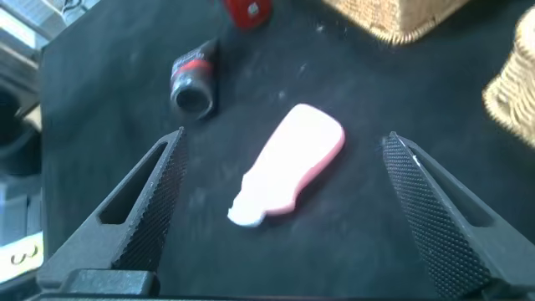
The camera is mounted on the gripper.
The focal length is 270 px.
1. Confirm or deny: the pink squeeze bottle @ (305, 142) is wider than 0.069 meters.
no
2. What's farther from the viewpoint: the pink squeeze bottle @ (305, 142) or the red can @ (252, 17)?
red can
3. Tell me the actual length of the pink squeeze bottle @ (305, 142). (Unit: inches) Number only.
4.6
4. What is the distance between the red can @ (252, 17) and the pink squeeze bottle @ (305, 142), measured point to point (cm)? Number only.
20.2
